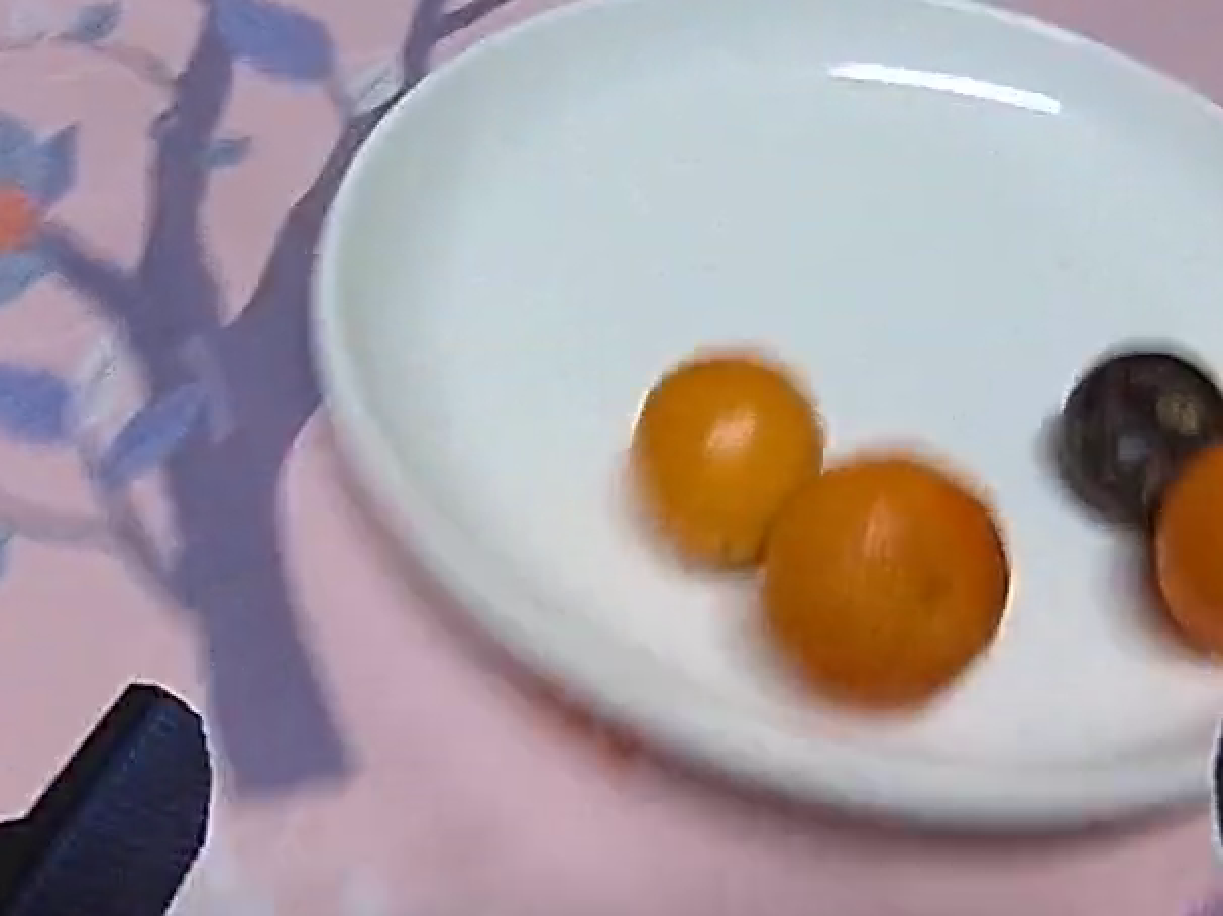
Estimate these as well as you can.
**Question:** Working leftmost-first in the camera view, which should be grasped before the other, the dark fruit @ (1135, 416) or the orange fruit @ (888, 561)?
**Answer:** the orange fruit

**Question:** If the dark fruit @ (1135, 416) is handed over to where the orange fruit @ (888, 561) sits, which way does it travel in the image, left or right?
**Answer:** left

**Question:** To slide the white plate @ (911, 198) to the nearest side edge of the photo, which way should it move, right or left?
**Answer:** right

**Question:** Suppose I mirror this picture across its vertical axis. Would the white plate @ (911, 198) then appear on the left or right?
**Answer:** left

